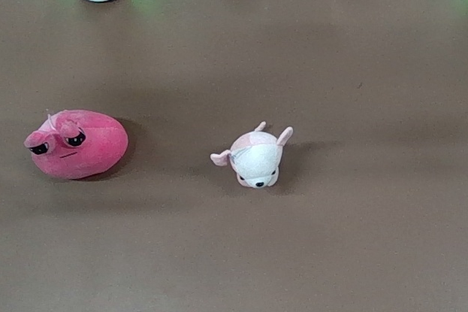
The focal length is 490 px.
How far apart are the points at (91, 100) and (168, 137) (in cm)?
22.0
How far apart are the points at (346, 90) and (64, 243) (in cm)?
72.2
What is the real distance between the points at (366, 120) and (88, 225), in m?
0.669
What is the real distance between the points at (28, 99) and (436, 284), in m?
1.035
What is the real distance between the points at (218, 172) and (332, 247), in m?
0.308
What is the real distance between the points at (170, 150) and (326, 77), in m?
0.411
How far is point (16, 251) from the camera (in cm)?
107.0
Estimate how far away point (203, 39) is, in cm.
124.6
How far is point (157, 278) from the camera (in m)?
1.046
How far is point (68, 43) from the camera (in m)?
1.251
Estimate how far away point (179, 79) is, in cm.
121.2
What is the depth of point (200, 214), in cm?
109.4
